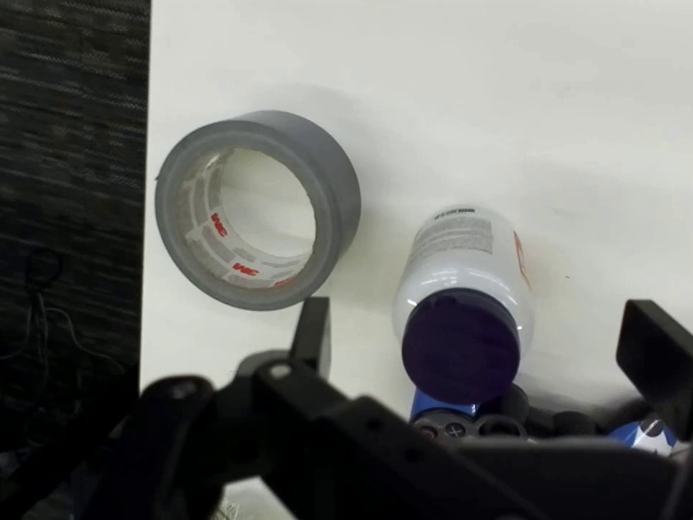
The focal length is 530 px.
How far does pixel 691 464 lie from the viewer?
77 millimetres

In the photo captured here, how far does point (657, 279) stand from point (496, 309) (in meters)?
0.144

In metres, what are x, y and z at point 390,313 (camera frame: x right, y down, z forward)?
(0.028, 0.033, 0.331)

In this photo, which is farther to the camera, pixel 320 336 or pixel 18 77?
pixel 18 77

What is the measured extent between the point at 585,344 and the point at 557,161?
11.2 centimetres

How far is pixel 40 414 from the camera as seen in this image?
1496 millimetres

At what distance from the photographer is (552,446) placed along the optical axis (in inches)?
3.71

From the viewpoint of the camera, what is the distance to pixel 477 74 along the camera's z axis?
27.3 cm

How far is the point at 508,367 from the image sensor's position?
0.202 metres

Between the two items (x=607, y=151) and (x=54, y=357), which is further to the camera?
(x=54, y=357)

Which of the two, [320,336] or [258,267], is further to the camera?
[258,267]

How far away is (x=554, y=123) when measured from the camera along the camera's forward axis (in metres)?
0.272

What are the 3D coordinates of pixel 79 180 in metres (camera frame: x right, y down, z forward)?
(-0.610, -0.182, 1.258)

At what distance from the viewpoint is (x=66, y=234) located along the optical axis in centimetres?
131.1

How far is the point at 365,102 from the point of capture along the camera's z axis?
0.292m

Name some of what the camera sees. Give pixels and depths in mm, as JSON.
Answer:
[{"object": "game controller", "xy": [447, 426], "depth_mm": 288}, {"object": "white table", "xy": [654, 145], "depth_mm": 264}]

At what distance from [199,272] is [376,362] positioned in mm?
127

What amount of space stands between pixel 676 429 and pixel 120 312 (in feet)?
4.518
